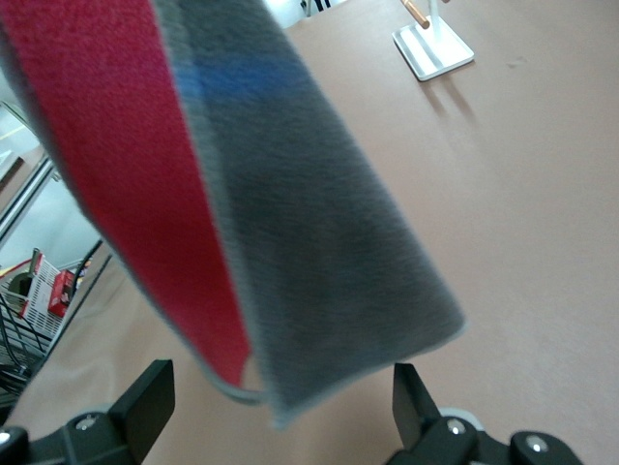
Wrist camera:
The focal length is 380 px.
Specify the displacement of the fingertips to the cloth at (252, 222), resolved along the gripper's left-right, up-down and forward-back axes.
left 0.008 m, up 0.068 m, back 0.039 m

